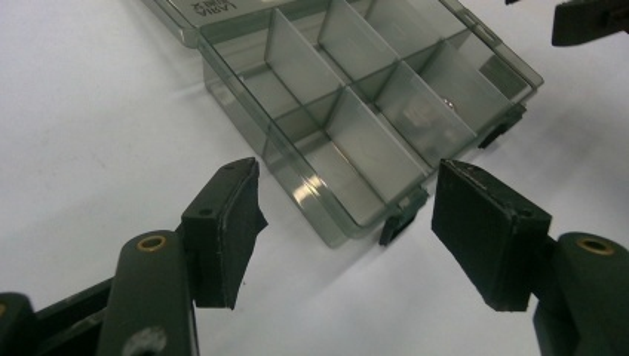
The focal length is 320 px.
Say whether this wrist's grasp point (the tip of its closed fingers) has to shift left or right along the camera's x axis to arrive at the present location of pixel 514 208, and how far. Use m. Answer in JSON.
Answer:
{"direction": "right", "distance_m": 0.029}

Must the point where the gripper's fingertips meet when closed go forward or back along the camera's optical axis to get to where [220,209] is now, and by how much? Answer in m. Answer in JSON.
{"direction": "back", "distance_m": 0.042}

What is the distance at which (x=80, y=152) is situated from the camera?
0.529 ft

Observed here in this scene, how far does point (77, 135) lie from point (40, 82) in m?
0.040

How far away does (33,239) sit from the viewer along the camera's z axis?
0.139 metres

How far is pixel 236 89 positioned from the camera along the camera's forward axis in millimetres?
158

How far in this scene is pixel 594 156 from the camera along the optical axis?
0.272 meters

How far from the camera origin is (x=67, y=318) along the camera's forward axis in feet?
0.200

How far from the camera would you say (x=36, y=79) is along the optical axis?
172mm

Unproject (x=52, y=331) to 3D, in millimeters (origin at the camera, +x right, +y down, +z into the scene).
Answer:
(-48, 28, 59)

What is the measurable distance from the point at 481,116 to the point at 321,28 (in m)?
0.129

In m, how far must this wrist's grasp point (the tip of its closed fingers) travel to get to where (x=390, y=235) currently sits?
0.068

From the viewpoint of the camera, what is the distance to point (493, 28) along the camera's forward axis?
0.325 metres

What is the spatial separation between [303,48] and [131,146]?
0.353 ft

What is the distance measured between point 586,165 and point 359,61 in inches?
8.31

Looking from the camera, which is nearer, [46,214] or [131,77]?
[46,214]

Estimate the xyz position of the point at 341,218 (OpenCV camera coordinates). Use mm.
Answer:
(12, 18, 139)

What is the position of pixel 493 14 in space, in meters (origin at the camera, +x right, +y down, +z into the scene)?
(0.189, -0.173, 0.337)

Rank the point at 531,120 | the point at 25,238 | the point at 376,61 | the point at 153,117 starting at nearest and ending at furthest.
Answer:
1. the point at 25,238
2. the point at 153,117
3. the point at 376,61
4. the point at 531,120

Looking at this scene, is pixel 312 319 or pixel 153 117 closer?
pixel 312 319

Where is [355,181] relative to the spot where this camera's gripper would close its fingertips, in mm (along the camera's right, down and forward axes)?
(15, 0, 84)

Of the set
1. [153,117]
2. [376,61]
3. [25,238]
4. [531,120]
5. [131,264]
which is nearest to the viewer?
[131,264]

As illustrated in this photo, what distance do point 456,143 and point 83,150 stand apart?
0.668 feet

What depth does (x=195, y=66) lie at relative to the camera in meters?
0.204

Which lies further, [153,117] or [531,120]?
[531,120]

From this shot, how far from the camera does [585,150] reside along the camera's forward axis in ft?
0.895

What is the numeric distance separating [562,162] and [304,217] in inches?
8.84
